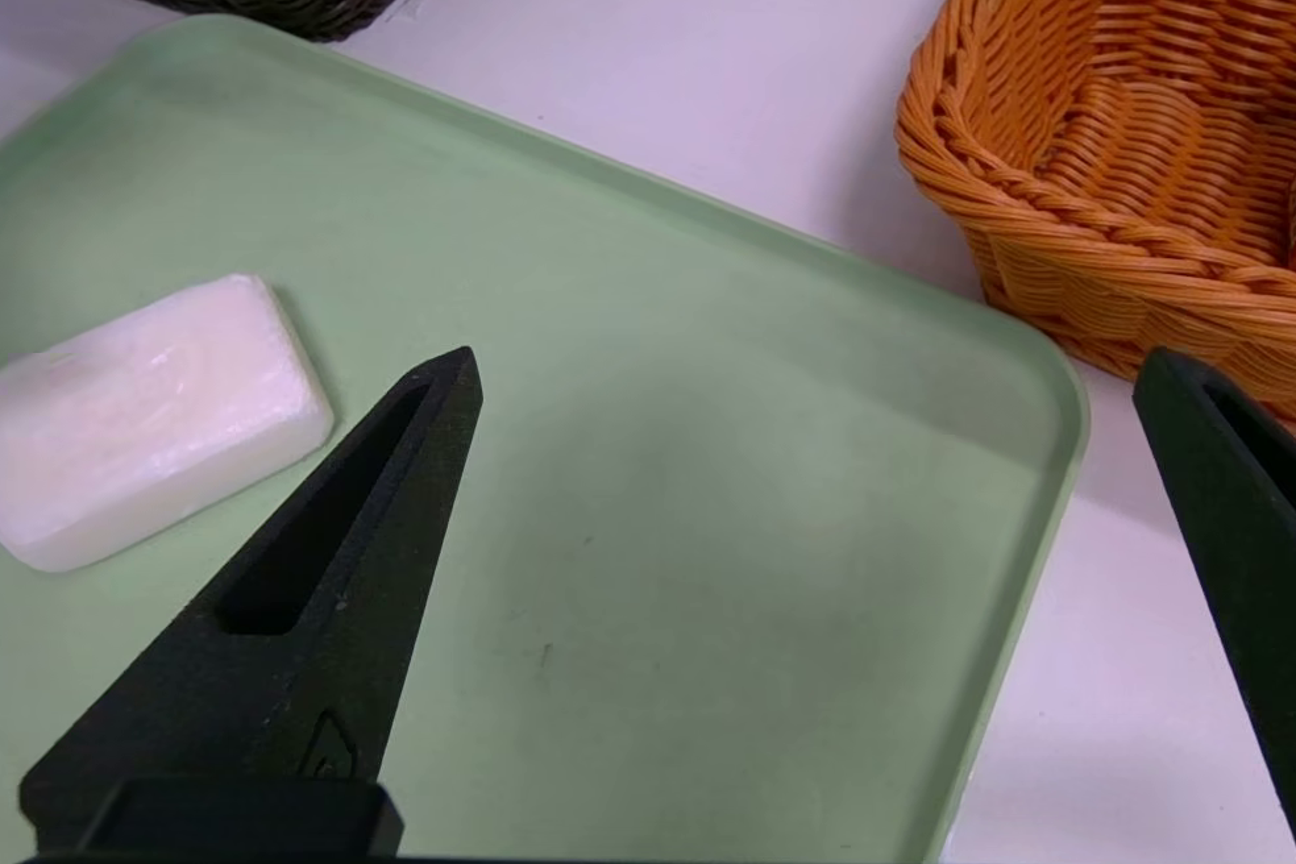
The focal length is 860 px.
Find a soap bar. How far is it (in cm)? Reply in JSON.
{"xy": [129, 423], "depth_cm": 23.0}
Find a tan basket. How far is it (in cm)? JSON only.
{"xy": [1142, 61], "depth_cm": 31.8}
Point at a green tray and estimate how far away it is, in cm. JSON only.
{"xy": [785, 433], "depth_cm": 26.1}
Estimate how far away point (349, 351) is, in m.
0.276
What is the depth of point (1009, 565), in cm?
24.0
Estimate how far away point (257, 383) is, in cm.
23.7
